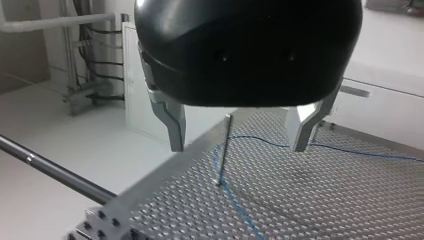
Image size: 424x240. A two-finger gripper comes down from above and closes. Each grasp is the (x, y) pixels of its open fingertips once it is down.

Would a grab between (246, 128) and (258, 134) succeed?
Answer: No

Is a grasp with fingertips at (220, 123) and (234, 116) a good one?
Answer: No

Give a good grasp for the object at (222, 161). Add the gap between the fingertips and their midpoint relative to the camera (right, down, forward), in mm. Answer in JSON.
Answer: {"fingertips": [[217, 126], [236, 132]], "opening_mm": 39, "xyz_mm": [21, -1, 561]}

